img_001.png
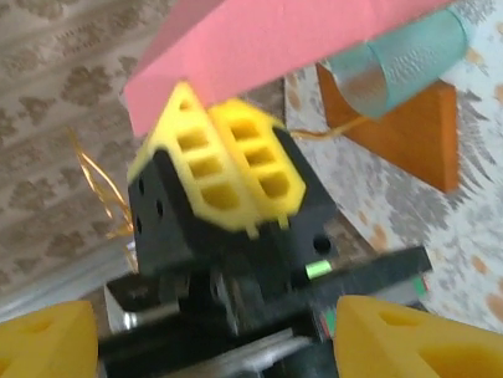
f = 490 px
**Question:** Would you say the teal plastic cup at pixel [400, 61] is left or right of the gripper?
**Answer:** Right.

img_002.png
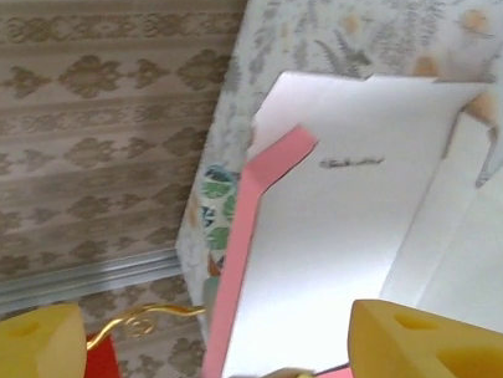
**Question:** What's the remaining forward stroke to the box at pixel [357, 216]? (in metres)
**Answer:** 0.17 m.

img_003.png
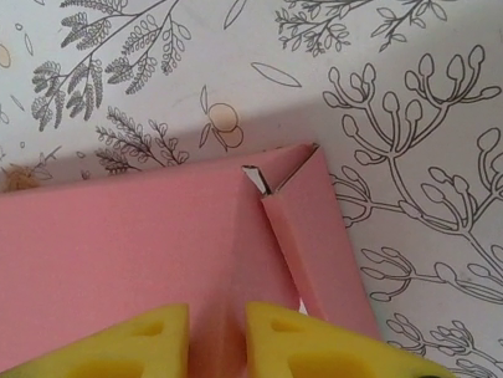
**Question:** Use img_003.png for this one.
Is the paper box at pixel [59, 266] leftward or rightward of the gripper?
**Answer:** Left.

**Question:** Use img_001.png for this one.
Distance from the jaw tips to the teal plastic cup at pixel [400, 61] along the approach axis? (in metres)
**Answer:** 0.30 m.

